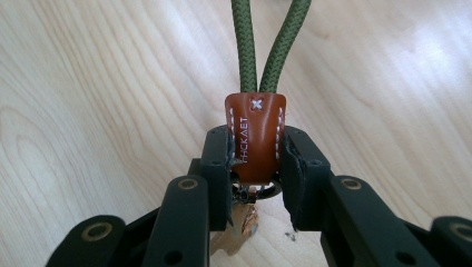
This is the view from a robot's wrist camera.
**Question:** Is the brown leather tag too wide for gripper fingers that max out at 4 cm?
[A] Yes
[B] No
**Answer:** [B]

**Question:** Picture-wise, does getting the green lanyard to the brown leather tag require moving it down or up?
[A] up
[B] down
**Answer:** [B]

